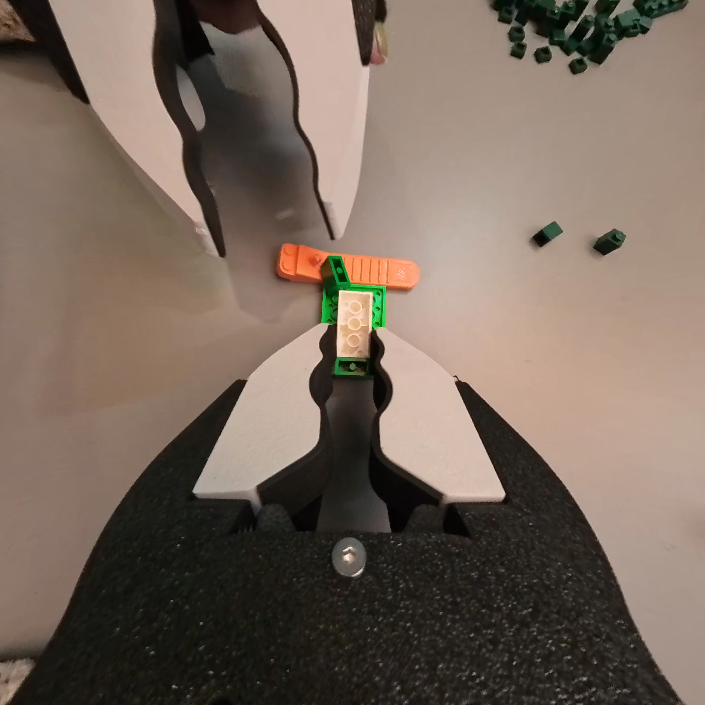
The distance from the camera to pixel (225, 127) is 17cm.
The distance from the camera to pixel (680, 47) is 19cm.
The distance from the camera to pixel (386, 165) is 17cm.
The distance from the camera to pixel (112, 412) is 14cm.
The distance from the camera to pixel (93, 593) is 5cm.
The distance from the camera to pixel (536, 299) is 16cm.
